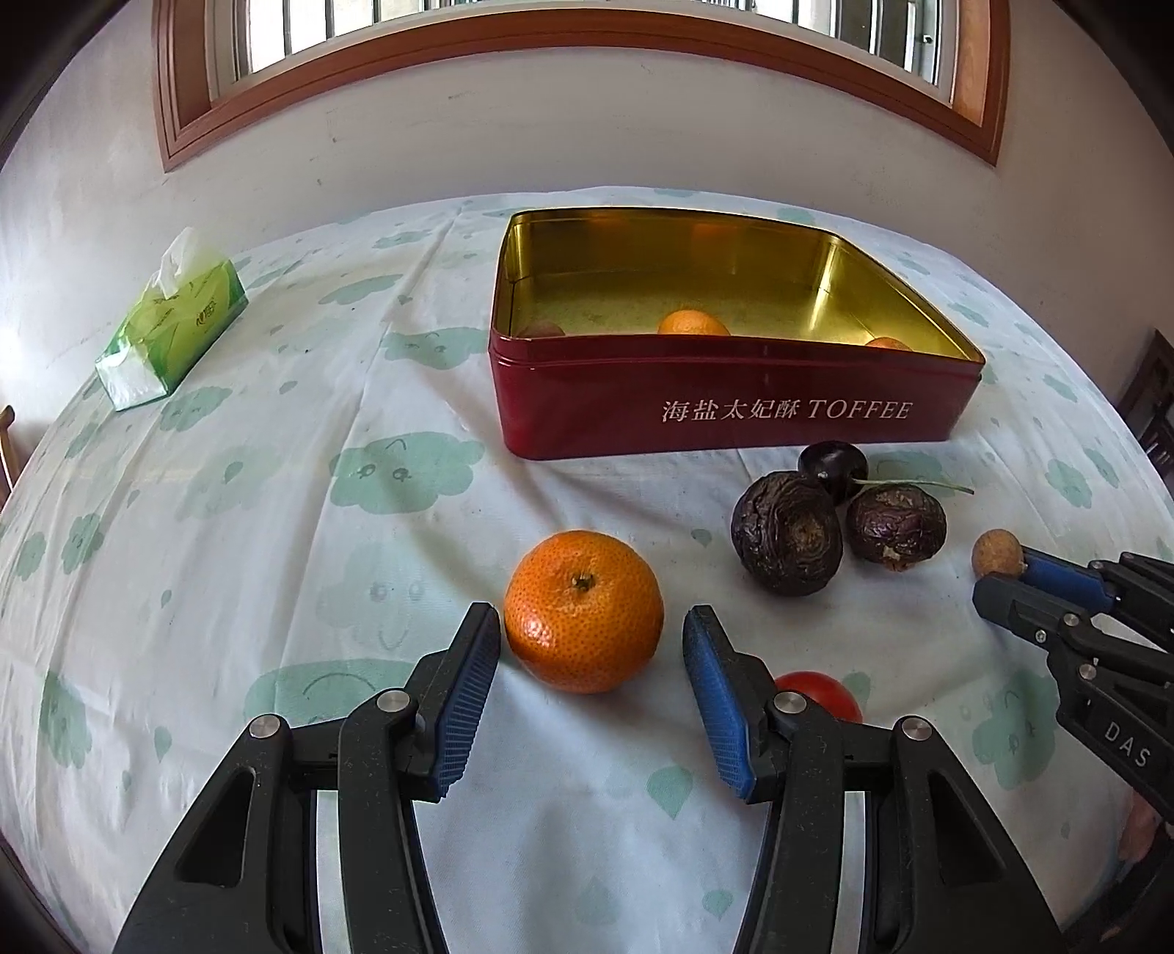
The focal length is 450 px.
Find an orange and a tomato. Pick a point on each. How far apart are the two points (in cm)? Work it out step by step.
Orange: pixel (585, 610), depth ≈ 10.0 cm
Tomato: pixel (825, 687), depth ≈ 9.9 cm
Offset across the image ≈ 6.7 cm
Depth offset = 10.0 − 9.9 = 0.1 cm
Total distance = √(offset across the image² + depth offset²) = √(6.7² + 0.1²) = 6.7 cm
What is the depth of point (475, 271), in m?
0.295
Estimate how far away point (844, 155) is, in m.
0.488
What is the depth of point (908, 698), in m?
0.107
